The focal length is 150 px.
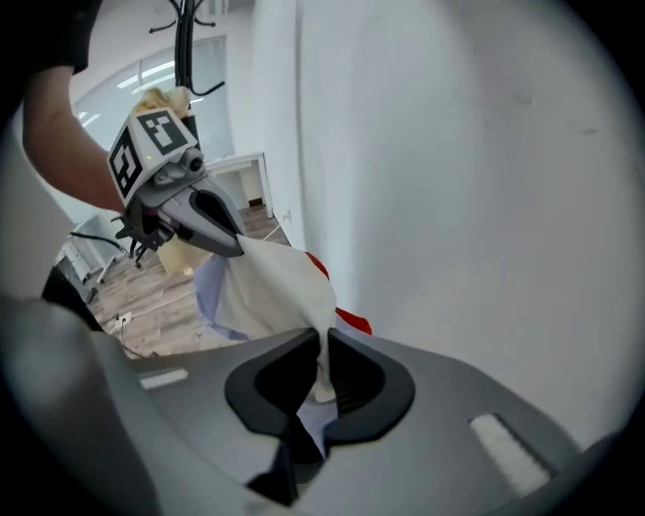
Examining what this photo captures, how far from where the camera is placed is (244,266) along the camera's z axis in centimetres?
16.1

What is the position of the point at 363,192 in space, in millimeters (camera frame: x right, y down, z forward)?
(83, -131, 312)

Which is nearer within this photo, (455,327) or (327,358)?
(327,358)

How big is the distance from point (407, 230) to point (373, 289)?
200mm

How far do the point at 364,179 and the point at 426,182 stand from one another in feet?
0.458

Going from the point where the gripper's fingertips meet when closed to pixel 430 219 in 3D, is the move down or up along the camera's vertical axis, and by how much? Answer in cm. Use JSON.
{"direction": "up", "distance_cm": 10.4}

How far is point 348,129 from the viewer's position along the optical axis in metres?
0.276

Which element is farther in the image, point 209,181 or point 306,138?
point 306,138

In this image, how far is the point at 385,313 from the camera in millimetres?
368

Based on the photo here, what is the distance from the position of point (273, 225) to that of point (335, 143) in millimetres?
1369

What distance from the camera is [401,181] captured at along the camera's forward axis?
220 mm

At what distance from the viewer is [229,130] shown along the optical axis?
1.351 meters

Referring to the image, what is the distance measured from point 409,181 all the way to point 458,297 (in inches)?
7.65

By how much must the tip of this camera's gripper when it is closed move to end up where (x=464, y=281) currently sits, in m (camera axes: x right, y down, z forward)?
(0.206, -0.013, 0.065)

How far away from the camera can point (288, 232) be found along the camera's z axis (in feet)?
3.889

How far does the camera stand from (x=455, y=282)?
18.5 centimetres

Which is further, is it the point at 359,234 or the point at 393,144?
the point at 359,234

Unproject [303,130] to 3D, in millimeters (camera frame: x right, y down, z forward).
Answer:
(-74, -434, 449)

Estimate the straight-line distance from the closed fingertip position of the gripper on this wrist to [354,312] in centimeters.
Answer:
48.0

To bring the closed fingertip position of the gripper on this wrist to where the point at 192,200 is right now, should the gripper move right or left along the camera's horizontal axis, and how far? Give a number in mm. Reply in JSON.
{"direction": "left", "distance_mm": 142}

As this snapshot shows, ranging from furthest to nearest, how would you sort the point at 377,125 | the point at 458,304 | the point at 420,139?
the point at 377,125 > the point at 458,304 > the point at 420,139

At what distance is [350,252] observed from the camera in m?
0.442

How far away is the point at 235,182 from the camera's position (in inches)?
68.28

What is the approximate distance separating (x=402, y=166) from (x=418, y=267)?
171 mm

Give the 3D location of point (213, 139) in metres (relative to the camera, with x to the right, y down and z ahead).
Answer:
(-1.348, -1.378, 1.333)

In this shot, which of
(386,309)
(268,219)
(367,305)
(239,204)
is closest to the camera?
(386,309)

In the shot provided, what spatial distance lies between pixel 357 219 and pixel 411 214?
0.152 m
